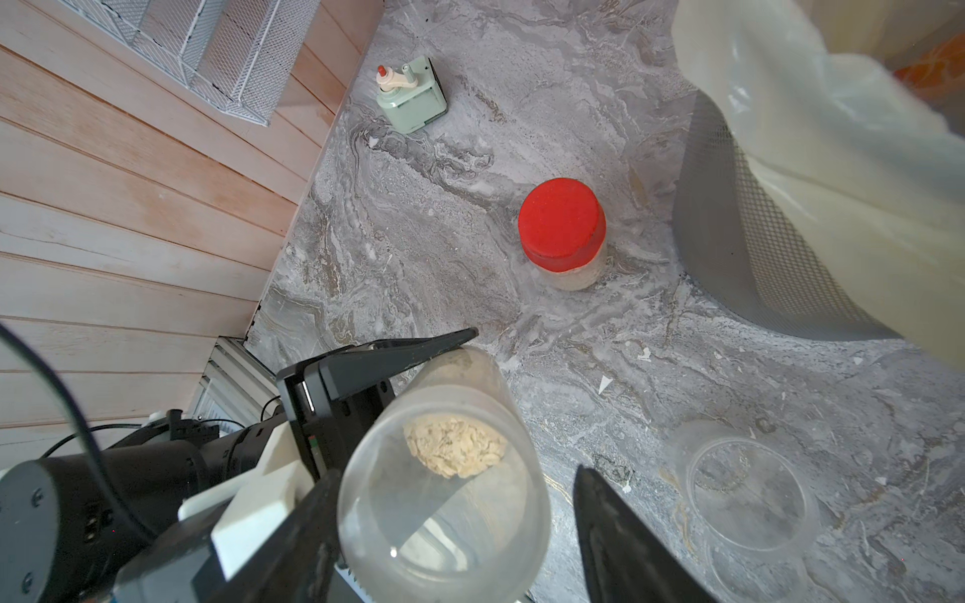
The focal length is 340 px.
Right or left: which way to slide the gripper toward the red screw lid at (562,224)? Tell me briefly.
=> Right, that's it.
Find the gripper-frame vertical offset from the pointing axis to the red screw lid at (562,224). Tell me briefly.
=> About 1.5 cm up.
what's the forward distance to the red screw lid at (562,224) from the fingertips along the approach axis
Tell me briefly.
=> The red screw lid at (562,224): 20.6 cm.
